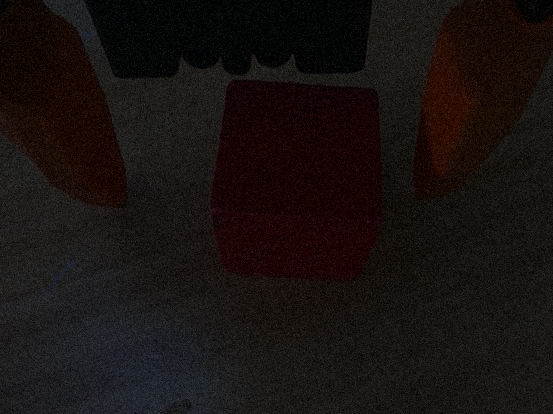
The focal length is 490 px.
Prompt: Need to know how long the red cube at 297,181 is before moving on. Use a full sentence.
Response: The estimate for the length of the red cube at 297,181 is 2.1 inches.

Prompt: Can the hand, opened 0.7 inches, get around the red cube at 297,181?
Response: no

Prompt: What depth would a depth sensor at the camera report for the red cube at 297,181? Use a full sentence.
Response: The camera sees the red cube at 297,181 at a depth of 4.3 inches.

